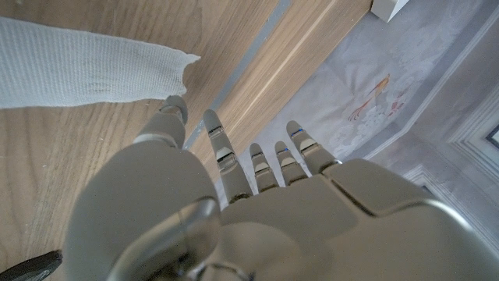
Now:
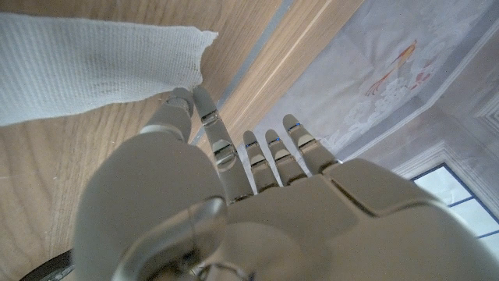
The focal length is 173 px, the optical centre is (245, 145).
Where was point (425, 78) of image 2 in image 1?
[399, 107]
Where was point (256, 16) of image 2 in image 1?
[235, 42]
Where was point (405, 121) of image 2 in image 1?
[384, 145]
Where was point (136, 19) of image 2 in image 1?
[127, 36]
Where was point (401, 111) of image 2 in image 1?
[381, 135]
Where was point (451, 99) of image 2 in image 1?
[424, 126]
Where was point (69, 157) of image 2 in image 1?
[59, 146]
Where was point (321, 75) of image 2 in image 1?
[308, 101]
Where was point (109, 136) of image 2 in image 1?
[98, 133]
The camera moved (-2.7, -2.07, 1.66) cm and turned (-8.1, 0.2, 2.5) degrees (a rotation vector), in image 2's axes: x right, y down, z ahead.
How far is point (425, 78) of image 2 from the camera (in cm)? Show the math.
Same point in image 1: (399, 107)
Lens distortion: small, but non-square pixels can throw off triangulation
Depth by eye ≈ 33.1 cm
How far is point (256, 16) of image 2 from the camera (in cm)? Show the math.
Same point in image 1: (235, 42)
Lens distortion: small, but non-square pixels can throw off triangulation
Depth by eye ≈ 15.7 cm
